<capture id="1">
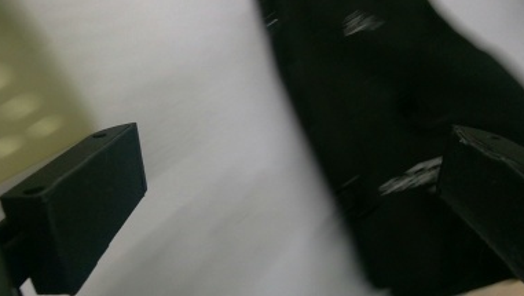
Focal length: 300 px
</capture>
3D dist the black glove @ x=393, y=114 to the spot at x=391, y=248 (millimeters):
79
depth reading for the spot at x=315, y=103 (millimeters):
161
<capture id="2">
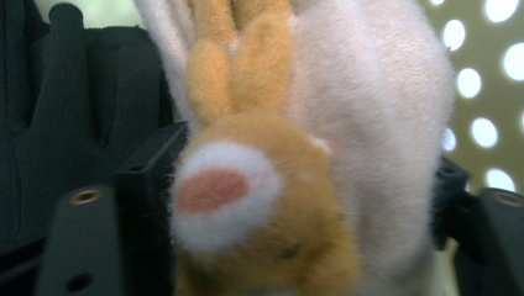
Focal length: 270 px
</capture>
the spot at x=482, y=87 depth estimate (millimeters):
74
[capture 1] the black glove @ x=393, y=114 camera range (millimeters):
166
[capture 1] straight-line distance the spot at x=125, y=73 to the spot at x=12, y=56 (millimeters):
56
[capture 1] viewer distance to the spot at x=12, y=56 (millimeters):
155
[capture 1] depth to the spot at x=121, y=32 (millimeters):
170
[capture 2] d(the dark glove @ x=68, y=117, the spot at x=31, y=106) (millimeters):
16
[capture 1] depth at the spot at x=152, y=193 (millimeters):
133
